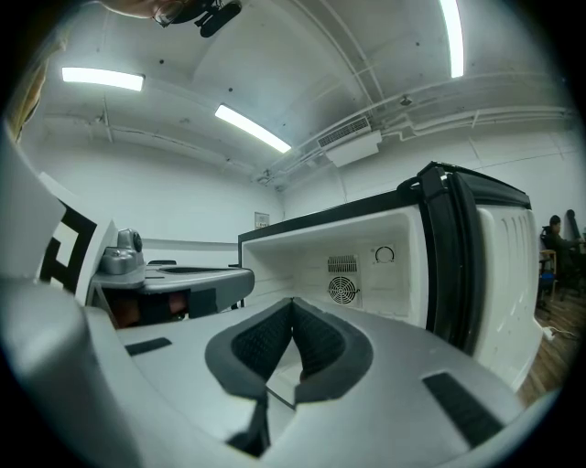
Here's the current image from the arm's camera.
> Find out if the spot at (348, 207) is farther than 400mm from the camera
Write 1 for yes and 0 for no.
0
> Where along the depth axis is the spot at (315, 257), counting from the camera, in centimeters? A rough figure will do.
roughly 44cm
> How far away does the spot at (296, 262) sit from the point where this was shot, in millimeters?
roughly 487mm
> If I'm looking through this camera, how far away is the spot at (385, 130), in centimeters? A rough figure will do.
roughly 163cm
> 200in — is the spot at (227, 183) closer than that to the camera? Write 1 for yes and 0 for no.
1
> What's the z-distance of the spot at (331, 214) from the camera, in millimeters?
roughly 191mm
